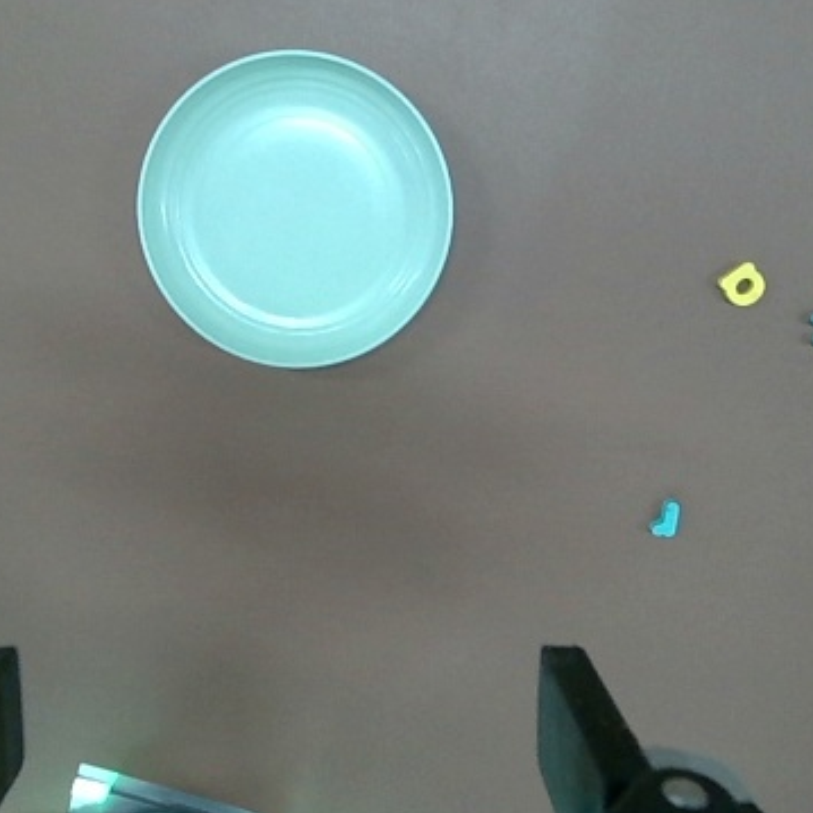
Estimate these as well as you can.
Project the fingertip-to-green plate at [293, 207] vector onto the approach axis: how long is it?
Options: 41.3 cm | 21.1 cm | 158.6 cm | 81.0 cm
41.3 cm
Does the direction the gripper faces take it within 5 cm of the green plate at [293, 207]?
Options: Yes | No
No
